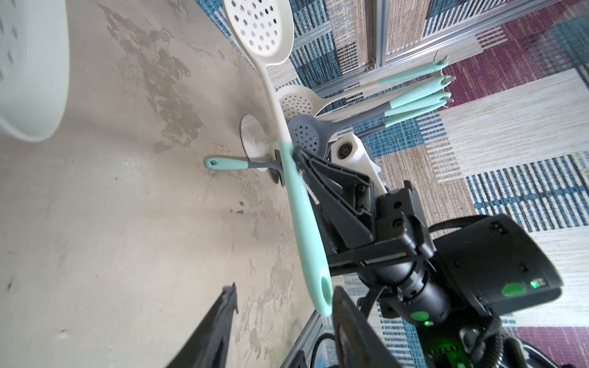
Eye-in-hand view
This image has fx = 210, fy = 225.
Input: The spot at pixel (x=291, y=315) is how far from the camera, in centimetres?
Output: About 49.6 cm from the camera.
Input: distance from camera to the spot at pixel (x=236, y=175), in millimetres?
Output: Roughly 420 mm from the viewpoint.
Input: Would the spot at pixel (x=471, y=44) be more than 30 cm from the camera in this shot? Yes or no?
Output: Yes
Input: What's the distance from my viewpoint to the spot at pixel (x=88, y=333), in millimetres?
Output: Depth: 171 mm.
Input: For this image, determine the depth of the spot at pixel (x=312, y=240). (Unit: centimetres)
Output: Looks like 12.7 cm.
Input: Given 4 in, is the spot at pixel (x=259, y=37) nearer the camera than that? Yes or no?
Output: No
